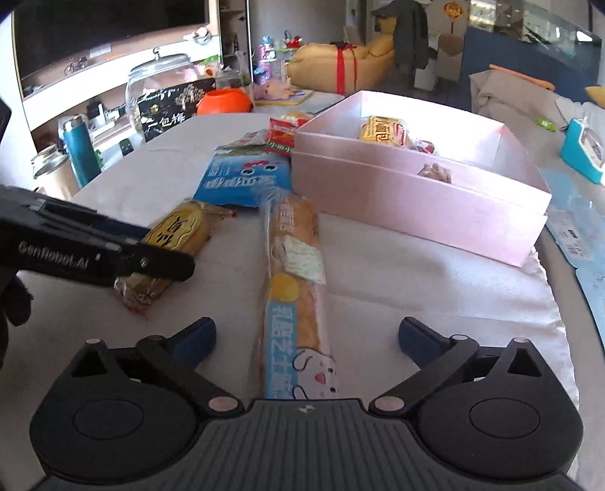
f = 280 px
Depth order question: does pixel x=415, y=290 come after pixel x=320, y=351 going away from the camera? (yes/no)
yes
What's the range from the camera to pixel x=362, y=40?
approx. 3556 millimetres
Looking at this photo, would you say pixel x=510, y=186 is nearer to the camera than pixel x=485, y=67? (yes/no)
yes
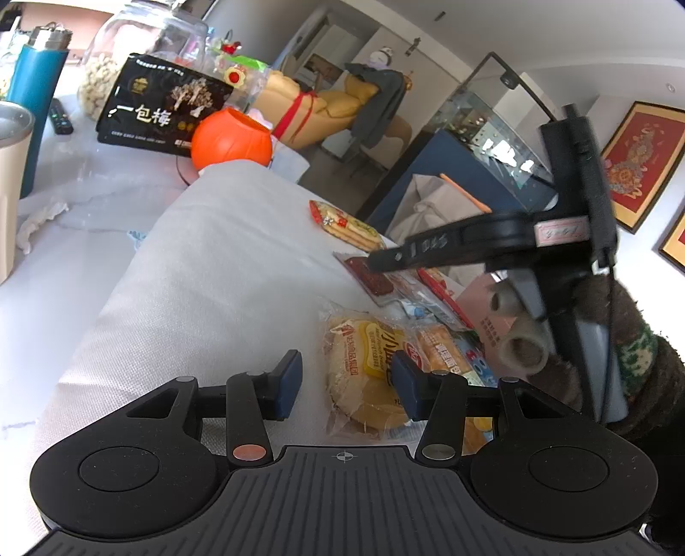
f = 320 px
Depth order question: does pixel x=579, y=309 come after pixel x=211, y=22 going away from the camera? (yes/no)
no
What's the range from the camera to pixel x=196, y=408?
approx. 80 millimetres
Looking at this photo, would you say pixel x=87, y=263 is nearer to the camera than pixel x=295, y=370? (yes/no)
no
